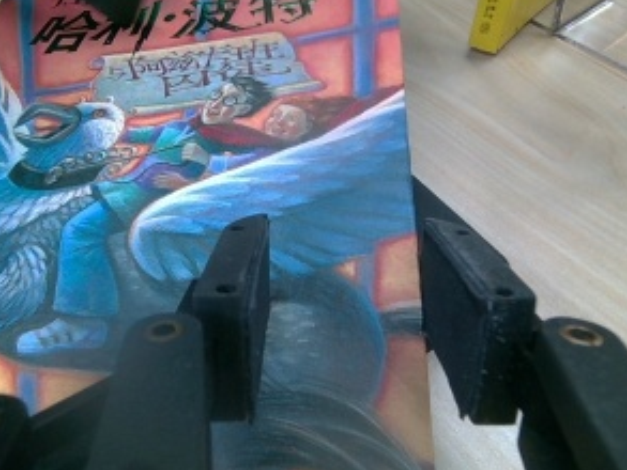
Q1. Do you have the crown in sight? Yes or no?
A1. no

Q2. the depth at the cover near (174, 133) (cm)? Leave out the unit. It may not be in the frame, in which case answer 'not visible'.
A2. 13.2

